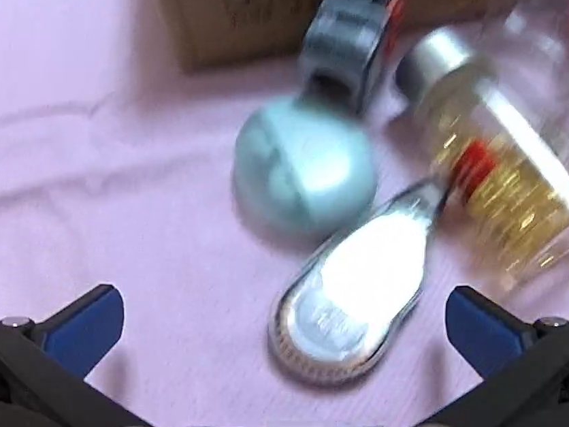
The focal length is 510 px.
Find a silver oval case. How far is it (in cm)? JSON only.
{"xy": [349, 295], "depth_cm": 16.1}
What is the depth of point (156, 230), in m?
0.189
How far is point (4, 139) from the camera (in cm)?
22.0
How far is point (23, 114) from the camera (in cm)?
22.9
